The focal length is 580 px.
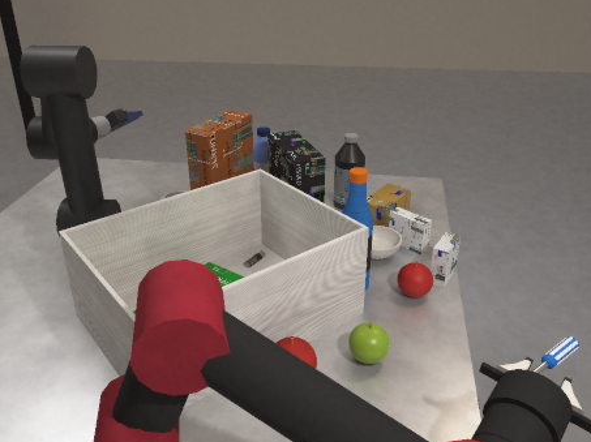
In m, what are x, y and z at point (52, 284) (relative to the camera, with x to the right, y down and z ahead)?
(-0.461, 0.121, 1.088)

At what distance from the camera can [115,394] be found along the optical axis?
2.138ft

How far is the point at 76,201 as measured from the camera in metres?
1.03

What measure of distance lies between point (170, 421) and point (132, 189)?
928 millimetres

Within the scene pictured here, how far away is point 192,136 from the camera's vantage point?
1133 mm

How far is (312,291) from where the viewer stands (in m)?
0.91

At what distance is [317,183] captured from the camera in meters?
1.13

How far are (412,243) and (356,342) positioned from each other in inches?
14.28

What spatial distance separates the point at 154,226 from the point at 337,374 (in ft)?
1.35

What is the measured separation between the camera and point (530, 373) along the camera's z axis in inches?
26.20

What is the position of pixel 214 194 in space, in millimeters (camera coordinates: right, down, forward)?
(-153, -49, 1087)

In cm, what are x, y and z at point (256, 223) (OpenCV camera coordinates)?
(-8.1, 0.5, 118.3)

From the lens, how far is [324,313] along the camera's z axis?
0.95 m

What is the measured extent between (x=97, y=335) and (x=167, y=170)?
0.71 metres

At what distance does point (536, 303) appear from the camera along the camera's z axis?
223.9cm

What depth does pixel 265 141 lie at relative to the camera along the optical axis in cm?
131.8
